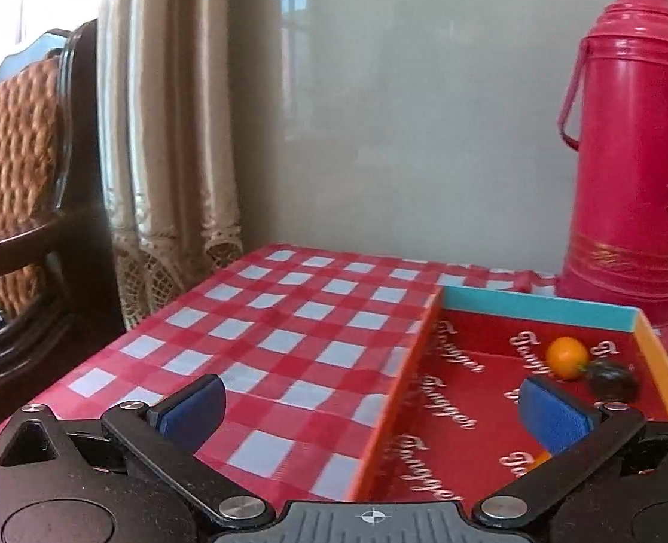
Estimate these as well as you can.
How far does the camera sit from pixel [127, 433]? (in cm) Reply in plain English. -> Maybe 8.2 cm.
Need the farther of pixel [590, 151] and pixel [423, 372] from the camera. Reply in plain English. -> Pixel [590, 151] is the farther one.
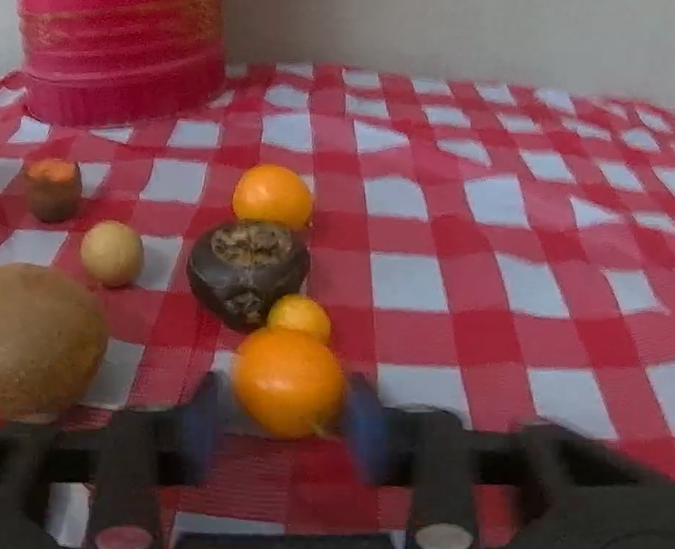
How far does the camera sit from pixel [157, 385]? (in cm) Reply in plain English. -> Maybe 17.1 cm.
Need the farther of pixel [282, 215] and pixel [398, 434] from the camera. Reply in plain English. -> Pixel [282, 215] is the farther one.
